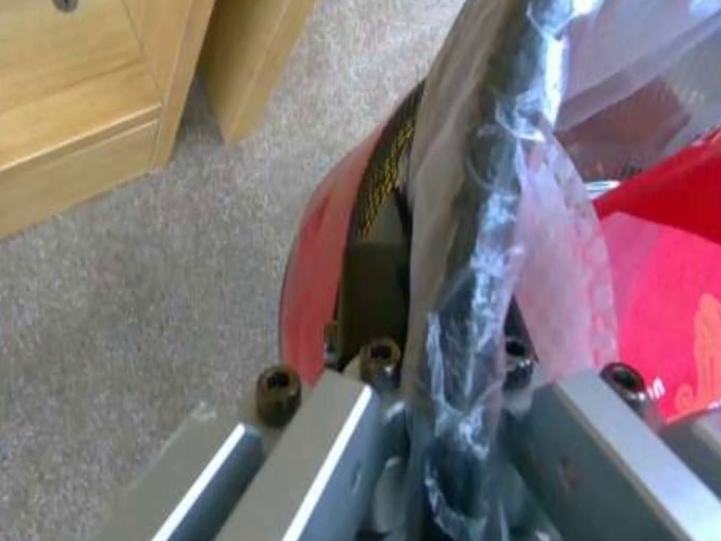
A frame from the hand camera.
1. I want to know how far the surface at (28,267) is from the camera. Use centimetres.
35.8 cm
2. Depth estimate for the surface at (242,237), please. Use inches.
17.2 in
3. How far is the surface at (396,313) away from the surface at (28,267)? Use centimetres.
34.9 cm
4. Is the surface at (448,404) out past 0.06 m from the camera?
Yes
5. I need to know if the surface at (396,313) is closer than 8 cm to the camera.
No
